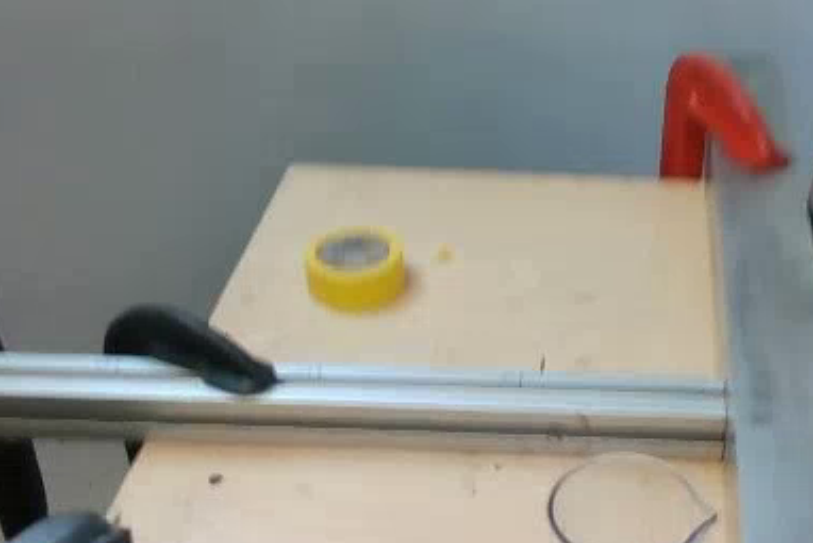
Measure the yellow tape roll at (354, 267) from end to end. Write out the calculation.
True size ≈ 5.5 cm
Edges: (305, 269), (403, 269)
Apparent size = 403 - 305 = 98 px
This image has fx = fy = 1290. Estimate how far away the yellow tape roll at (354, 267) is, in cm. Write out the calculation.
Distance = focal length · true size / apparent size = 1290 · 5.5 / 98 = 72.4 cm
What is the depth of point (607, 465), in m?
0.464
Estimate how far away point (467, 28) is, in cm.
99.5
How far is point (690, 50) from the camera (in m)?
0.990
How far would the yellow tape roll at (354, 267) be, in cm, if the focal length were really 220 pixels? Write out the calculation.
Distance = focal length · true size / apparent size = 220 · 5.5 / 98 = 12.3 cm
